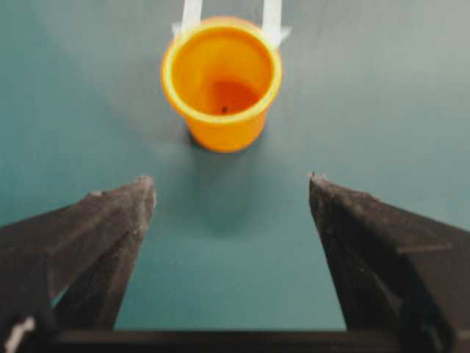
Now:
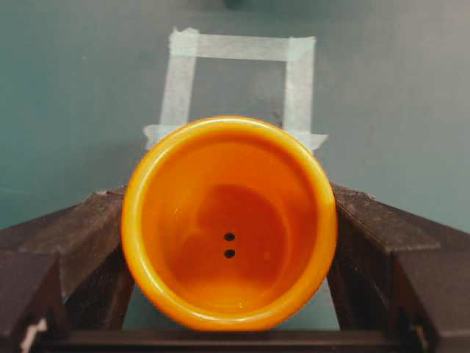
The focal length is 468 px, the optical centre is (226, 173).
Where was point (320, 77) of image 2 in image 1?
out of view
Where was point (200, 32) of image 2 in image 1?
out of view
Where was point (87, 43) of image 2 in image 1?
out of view
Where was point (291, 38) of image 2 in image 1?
out of view
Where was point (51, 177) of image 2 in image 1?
[117, 73]
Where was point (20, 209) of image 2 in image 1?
[99, 91]
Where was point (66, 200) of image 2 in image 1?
[127, 85]
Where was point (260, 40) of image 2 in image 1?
out of view
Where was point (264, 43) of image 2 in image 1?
out of view
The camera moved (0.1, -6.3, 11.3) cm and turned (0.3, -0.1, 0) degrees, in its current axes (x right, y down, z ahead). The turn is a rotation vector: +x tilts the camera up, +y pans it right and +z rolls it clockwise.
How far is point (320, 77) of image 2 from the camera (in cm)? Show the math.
In image 1: out of view, so can't triangulate
Depth by eye ≈ 19.8 cm
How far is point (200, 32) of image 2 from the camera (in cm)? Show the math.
In image 1: out of view, so can't triangulate
Depth by eye ≈ 20.8 cm
